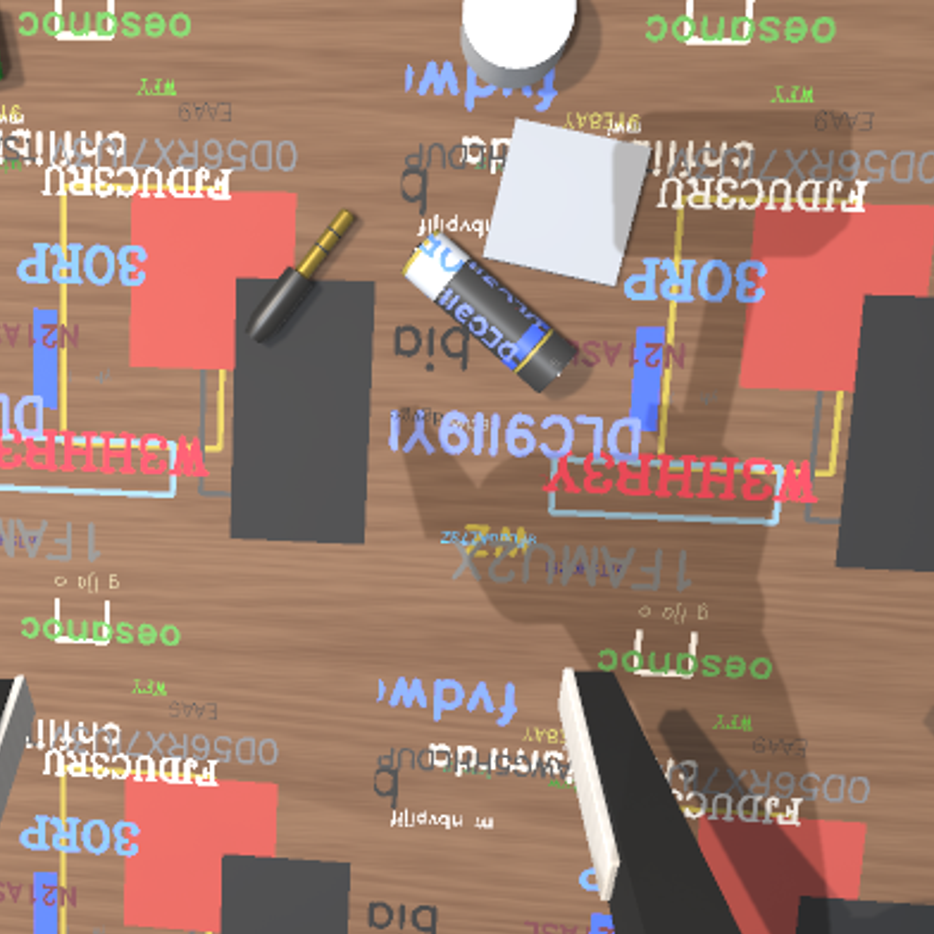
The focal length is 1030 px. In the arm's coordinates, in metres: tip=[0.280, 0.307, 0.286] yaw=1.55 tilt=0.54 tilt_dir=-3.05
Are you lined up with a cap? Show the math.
Cap: at (515, 39)
Spot straight below the gripper: (376, 526)
Offset right in the image ≈ 0.052 m
Offset up in the image ≈ 0.174 m
Image right, in the arm's axes = (cos(yaw), sin(yaw)) = (cos(1.55), sin(1.55)) = (0.021, 1.000)
Image up, in the arm's axes = (-sin(yaw), cos(yaw)) = (-1.000, 0.021)
Move = offset right × image right + offset up × image up = 0.052 × (0.021, 1.000) + 0.174 × (-1.000, 0.021) = (-0.173, 0.056) m
Target = tip + move = (0.280, 0.307) + (-0.173, 0.056) = (0.107, 0.363) m
Distance to move = √((-0.173)² + 0.056²) = 0.182 m
Lined up (within 0.02 m)? 0.182 ≥ 0.02, so no
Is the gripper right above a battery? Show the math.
Battery: at (487, 310)
Spot straight below the gripper: (376, 526)
Offset right in the image ≈ 0.043 m
Offset up in the image ≈ 0.081 m
Image right, in the arm's axes = (cos(yaw), sin(yaw)) = (cos(1.55), sin(1.55)) = (0.021, 1.000)
Image up, in the arm's axes = (-sin(yaw), cos(yaw)) = (-1.000, 0.021)
Move = offset right × image right + offset up × image up = 0.043 × (0.021, 1.000) + 0.081 × (-1.000, 0.021) = (-0.080, 0.045) m
Target = tip + move = (0.280, 0.307) + (-0.080, 0.045) = (0.200, 0.352) m
Distance to move = √((-0.080)² + 0.045²) = 0.092 m
Lined up (within 0.02 m)? 0.092 ≥ 0.02, so no
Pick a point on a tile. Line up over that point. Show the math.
Tile: at (565, 203)
Spot straight below the gripper: (376, 526)
Offset right in the image ≈ 0.073 m
Offset up in the image ≈ 0.122 m
Image right, in the arm's axes = (cos(yaw), sin(yaw)) = (cos(1.55), sin(1.55)) = (0.021, 1.000)
Image up, in the arm's axes = (-sin(yaw), cos(yaw)) = (-1.000, 0.021)
Move = offset right × image right + offset up × image up = 0.073 × (0.021, 1.000) + 0.122 × (-1.000, 0.021) = (-0.120, 0.076) m
Target = tip + move = (0.280, 0.307) + (-0.120, 0.076) = (0.160, 0.383) m
Distance to move = √((-0.120)² + 0.076²) = 0.142 m
Lined up to begin with (within 0.02 m)? 0.142 ≥ 0.02, so no
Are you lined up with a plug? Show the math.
Plug: at (294, 282)
Spot straight below the gripper: (376, 526)
Offset right in the image ≈ -0.030 m
Offset up in the image ≈ 0.094 m
Image right, in the arm's axes = (cos(yaw), sin(yaw)) = (cos(1.55), sin(1.55)) = (0.021, 1.000)
Image up, in the arm's axes = (-sin(yaw), cos(yaw)) = (-1.000, 0.021)
Move = offset right × image right + offset up × image up = -0.030 × (0.021, 1.000) + 0.094 × (-1.000, 0.021) = (-0.095, -0.028) m
Target = tip + move = (0.280, 0.307) + (-0.095, -0.028) = (0.185, 0.279) m
Distance to move = √((-0.095)² + (-0.028)²) = 0.099 m
Lined up (within 0.02 m)? 0.099 ≥ 0.02, so no
